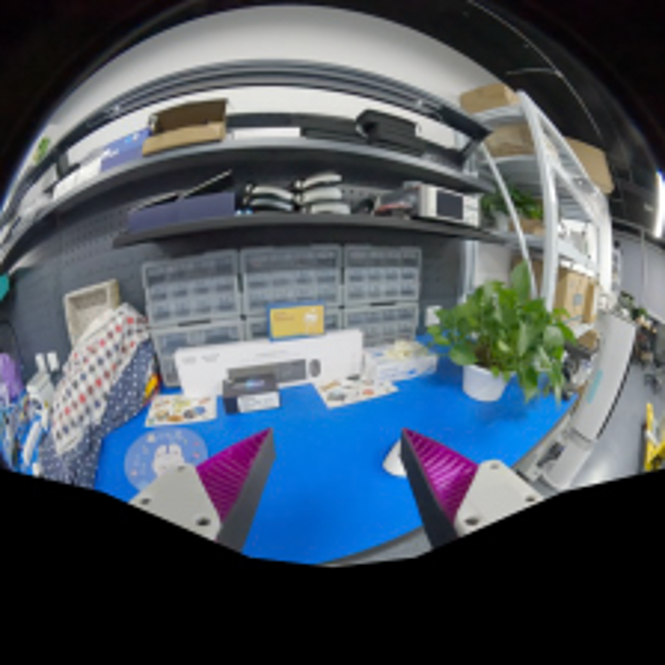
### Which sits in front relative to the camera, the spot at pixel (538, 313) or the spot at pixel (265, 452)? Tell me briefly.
The spot at pixel (265, 452) is closer.

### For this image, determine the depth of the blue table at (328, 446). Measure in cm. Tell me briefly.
The camera is 49.5cm from the blue table at (328, 446).

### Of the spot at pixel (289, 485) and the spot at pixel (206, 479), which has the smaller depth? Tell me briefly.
the spot at pixel (206, 479)

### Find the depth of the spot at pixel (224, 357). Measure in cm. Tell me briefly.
The camera is 63.6cm from the spot at pixel (224, 357).

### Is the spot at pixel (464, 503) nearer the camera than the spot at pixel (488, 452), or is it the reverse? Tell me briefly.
The spot at pixel (464, 503), I think.

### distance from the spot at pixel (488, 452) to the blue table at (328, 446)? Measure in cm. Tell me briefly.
It comes to 34.4cm.

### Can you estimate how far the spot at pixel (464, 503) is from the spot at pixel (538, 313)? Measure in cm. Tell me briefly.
The distance is about 67.6cm.

